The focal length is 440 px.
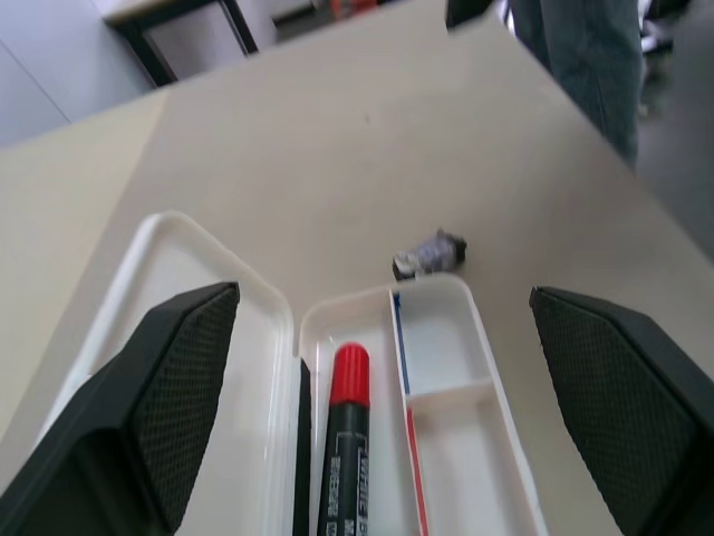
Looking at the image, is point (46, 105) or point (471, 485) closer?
point (471, 485)

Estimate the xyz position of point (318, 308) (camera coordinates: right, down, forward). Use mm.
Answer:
(-20, 21, 241)

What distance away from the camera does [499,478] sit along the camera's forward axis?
0.154m

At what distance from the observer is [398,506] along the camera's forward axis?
161mm

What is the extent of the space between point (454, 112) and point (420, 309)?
191mm

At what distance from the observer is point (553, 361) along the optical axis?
93 millimetres

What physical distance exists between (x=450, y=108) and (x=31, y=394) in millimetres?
355

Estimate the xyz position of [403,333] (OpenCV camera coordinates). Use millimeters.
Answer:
(23, 30, 211)

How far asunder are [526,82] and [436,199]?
14.4cm

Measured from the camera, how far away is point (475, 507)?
150 mm

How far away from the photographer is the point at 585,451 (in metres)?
0.080

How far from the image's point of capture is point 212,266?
194mm

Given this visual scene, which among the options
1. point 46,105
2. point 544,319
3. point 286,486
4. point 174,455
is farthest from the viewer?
point 46,105

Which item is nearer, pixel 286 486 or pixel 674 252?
pixel 286 486

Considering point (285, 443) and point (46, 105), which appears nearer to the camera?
point (285, 443)

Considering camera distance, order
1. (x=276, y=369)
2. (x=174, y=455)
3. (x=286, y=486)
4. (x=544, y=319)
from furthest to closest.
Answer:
(x=276, y=369)
(x=286, y=486)
(x=544, y=319)
(x=174, y=455)

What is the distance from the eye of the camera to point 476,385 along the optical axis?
0.172m

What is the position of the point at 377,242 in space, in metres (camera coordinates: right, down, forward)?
(0.013, -0.017, 0.265)

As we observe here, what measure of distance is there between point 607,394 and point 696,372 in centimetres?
1.4

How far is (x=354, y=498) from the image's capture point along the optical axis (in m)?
0.155

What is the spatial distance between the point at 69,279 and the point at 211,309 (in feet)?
1.118

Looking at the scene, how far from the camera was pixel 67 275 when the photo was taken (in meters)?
0.364

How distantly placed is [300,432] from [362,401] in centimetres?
3.0
